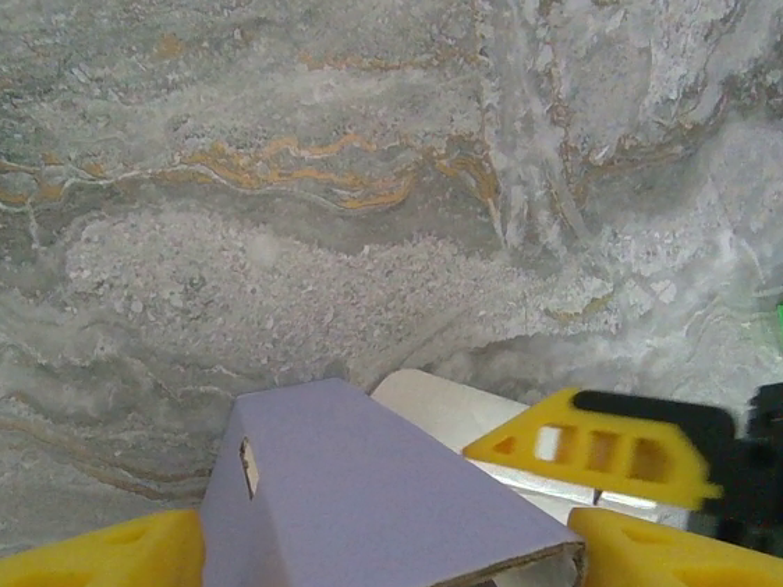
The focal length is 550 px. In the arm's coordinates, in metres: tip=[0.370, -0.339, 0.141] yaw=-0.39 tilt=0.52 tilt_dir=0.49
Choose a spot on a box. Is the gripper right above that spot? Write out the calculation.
Box: at (365, 550)
Going straight down, the gripper lands at: (382, 541)
Offset right in the picture ≈ -0.005 m
Offset up in the picture ≈ 0.001 m
Picture right, in the arm's axes = (cos(yaw), sin(yaw)) = (cos(-0.39), sin(-0.39)) = (0.925, -0.380)
Picture up, in the arm's axes = (-sin(yaw), cos(yaw)) = (0.380, 0.925)
Move = offset right × picture right + offset up × picture up = -0.005 × (0.925, -0.380) + 0.001 × (0.380, 0.925) = (-0.004, 0.003) m
New position = tip + move = (0.370, -0.339) + (-0.004, 0.003) = (0.366, -0.336) m
Distance to move = √((-0.004)² + 0.003²) = 0.005 m
Lined up (within 0.02 m)? 0.005 < 0.02, so yes
